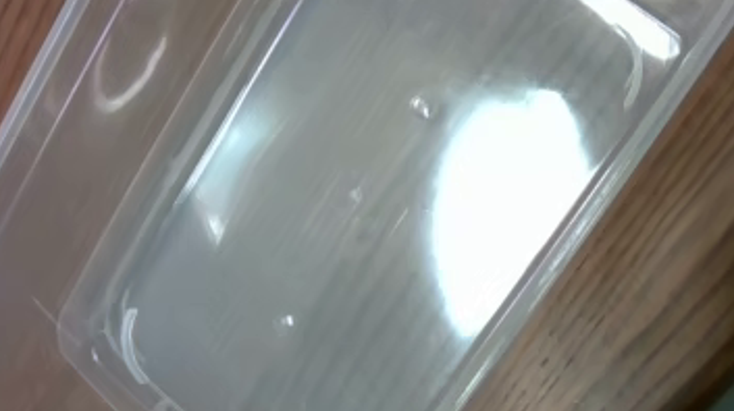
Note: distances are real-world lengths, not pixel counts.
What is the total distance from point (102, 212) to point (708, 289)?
298 mm

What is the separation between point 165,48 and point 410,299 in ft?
0.57

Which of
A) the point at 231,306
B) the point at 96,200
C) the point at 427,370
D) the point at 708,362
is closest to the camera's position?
the point at 708,362

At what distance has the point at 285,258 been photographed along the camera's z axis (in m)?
0.33

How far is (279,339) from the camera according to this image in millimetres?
333

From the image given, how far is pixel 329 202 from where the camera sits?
322 millimetres

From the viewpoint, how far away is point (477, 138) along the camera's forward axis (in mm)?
296

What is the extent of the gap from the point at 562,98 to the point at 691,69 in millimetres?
54

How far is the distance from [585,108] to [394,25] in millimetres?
94

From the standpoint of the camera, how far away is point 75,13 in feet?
1.23

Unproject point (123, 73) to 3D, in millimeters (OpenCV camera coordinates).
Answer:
(-120, -66, 364)

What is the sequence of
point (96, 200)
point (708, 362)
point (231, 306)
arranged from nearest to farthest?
1. point (708, 362)
2. point (231, 306)
3. point (96, 200)

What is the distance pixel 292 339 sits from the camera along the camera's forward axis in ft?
1.08

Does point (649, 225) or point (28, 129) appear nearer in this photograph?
point (649, 225)

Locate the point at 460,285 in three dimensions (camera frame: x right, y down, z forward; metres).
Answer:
(0.043, 0.036, 0.299)

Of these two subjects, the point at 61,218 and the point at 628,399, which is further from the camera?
the point at 61,218

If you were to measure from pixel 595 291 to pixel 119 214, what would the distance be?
24.1cm

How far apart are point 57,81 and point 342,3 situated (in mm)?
163

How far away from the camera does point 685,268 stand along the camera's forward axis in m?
0.27

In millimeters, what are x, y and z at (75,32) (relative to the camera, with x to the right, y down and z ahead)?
(-147, -88, 376)

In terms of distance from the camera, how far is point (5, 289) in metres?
0.40

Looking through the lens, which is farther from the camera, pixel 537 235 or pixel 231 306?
pixel 231 306

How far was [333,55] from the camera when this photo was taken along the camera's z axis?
12.61 inches
